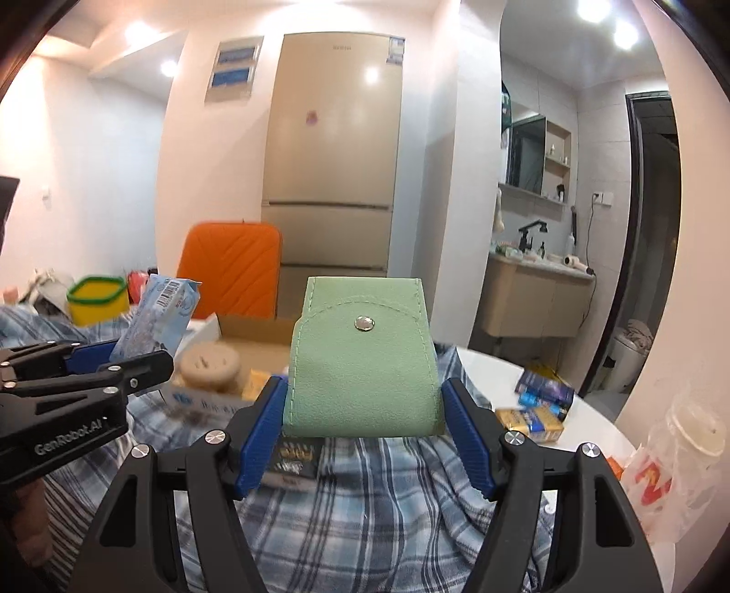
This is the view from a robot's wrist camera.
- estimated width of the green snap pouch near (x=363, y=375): 3in
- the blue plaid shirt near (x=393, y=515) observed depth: 7in
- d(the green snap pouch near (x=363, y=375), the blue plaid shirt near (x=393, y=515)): 6in
